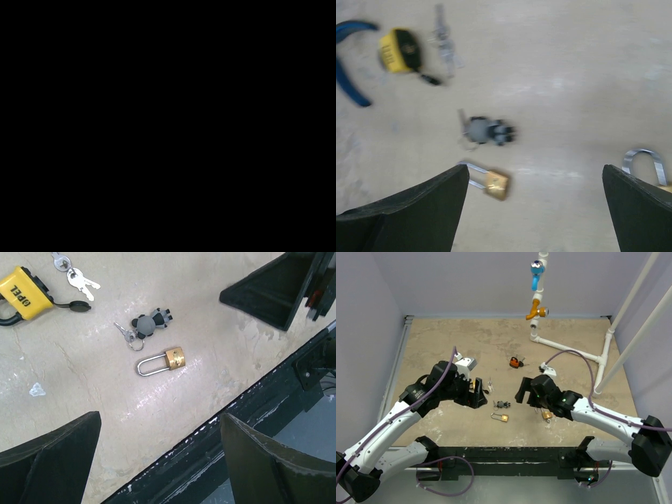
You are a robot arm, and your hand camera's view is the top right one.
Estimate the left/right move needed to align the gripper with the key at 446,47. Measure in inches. left 4.1
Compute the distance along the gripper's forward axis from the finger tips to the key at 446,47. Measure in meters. 0.175
